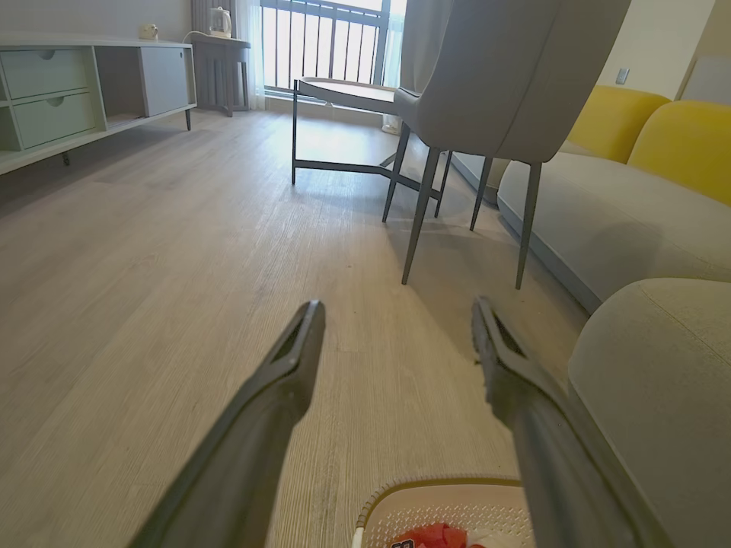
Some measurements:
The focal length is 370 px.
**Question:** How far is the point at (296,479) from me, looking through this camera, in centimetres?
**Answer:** about 61.0 centimetres

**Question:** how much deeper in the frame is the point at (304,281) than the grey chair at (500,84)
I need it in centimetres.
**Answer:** about 28.1 centimetres

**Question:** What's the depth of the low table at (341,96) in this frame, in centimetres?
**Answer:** about 144.4 centimetres

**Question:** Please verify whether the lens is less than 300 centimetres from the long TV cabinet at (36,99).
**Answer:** yes

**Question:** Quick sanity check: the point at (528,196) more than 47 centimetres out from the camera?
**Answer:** yes

